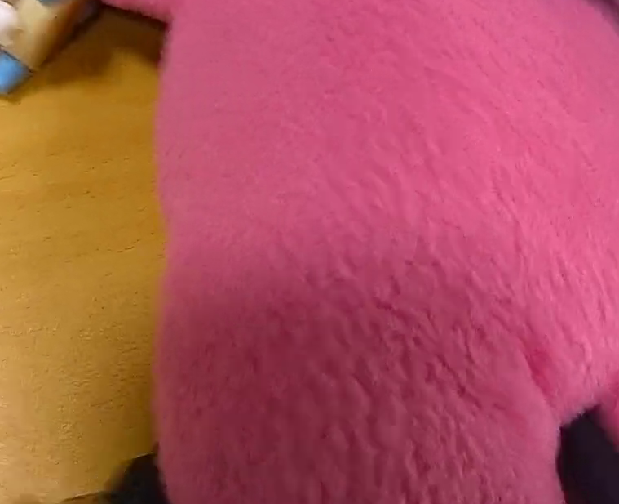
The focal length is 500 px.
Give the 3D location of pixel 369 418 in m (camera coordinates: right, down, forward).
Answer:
(0.008, 0.024, 0.070)

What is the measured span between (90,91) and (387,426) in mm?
114

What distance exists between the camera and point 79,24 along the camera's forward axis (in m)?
0.129

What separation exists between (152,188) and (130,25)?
2.29 inches

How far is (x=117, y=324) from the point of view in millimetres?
108

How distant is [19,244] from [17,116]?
35 mm

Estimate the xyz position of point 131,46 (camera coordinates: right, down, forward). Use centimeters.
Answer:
(-5.5, -6.1, 13.6)

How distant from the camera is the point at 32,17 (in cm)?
10.5

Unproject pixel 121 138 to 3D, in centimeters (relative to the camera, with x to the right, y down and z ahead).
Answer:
(-5.0, -3.0, 12.4)

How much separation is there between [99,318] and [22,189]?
0.037 meters

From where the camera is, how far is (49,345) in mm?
98

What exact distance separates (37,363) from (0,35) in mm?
81

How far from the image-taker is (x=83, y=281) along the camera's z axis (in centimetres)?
10.6

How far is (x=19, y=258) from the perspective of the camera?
3.96 inches

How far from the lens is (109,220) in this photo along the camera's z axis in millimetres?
115

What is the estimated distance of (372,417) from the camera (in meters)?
0.070

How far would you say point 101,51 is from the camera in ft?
0.431

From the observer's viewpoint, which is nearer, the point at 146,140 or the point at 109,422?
the point at 109,422

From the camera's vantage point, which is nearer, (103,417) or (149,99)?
(103,417)

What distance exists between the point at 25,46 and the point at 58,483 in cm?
10.5
